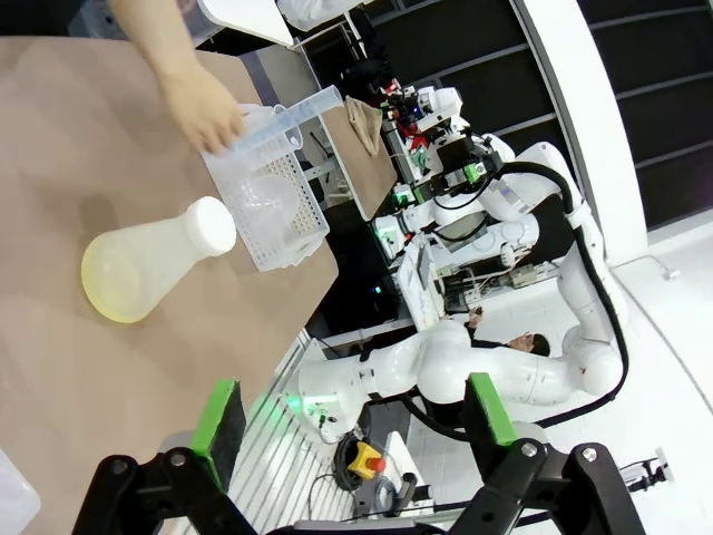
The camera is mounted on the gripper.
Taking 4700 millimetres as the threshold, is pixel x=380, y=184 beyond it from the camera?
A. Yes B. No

B

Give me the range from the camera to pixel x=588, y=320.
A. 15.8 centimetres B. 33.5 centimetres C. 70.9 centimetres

C

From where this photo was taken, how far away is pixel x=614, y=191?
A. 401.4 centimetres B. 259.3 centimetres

A

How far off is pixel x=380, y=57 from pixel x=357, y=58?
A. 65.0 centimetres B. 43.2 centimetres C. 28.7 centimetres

C

